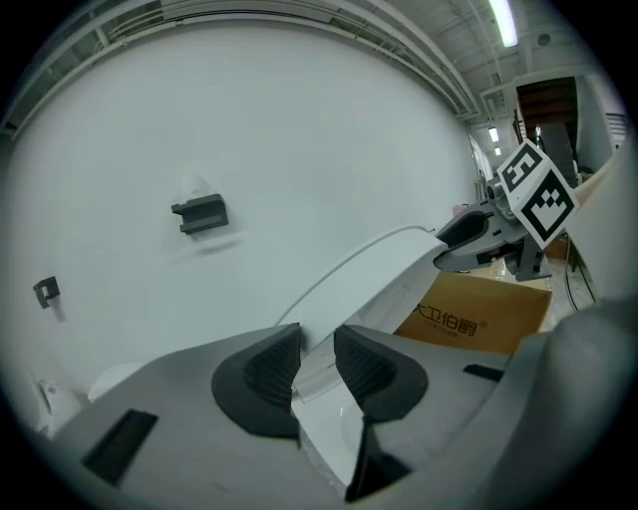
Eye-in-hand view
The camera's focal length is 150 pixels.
Tell me how far it is between the spot at (219, 170) and the spot at (416, 133). Report lengths in centimeters. No need to be exact. Leave out the unit.

151

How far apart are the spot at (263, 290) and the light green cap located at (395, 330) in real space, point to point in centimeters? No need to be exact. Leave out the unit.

Not in this picture

What's the distance to the white wall located at (249, 120) from the camera position in centimeters? No need to be exact. Leave out the unit.

50

Find a dark bracket. Give the pixel, then the depth in centimeters.

(202, 213), 48 centimeters

